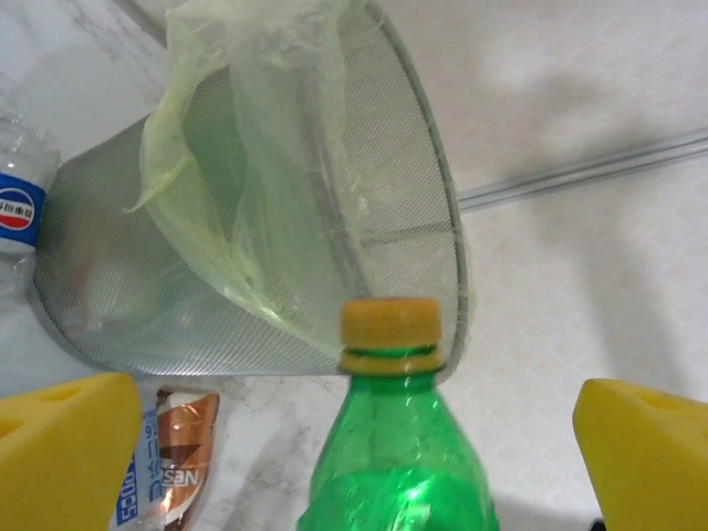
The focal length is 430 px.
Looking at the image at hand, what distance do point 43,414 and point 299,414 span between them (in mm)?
564

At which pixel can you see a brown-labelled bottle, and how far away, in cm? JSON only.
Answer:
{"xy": [177, 454], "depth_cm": 35.7}

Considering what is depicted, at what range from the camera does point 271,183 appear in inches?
7.03

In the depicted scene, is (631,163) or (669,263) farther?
(631,163)

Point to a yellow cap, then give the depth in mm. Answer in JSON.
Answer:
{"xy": [389, 332], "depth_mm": 112}

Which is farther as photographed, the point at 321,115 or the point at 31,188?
the point at 31,188

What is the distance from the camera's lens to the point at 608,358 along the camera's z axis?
0.695 metres

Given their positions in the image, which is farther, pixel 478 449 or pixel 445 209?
pixel 478 449

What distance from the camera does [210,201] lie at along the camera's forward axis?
219 millimetres

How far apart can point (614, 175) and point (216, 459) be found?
79.1cm

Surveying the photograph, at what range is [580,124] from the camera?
0.689m

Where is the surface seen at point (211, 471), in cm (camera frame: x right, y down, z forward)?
(-14.8, 21.8, 45.0)

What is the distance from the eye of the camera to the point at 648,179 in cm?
75.3

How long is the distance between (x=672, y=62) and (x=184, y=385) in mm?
724

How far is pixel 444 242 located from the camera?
0.404 m

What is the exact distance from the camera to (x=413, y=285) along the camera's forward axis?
1.294ft

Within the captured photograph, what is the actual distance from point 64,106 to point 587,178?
2.635ft

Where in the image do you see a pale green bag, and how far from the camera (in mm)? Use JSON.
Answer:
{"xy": [242, 133], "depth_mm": 170}

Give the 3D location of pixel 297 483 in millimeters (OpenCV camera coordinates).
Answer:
(-74, 292, 571)

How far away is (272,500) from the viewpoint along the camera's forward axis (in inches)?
20.63
